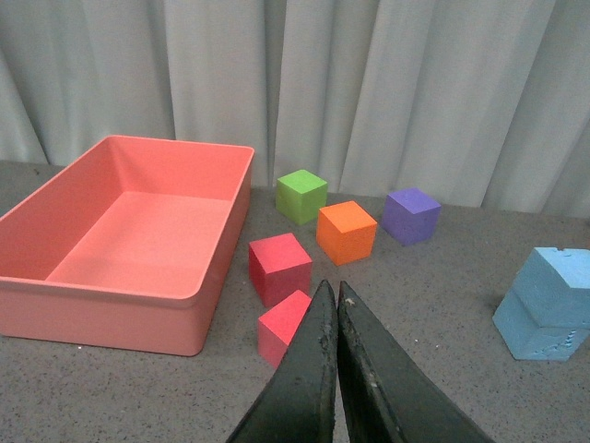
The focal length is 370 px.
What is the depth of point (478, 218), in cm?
65.9
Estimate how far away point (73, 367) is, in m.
0.370
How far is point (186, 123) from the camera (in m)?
0.635
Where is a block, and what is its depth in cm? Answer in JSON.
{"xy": [345, 234], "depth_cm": 49.1}
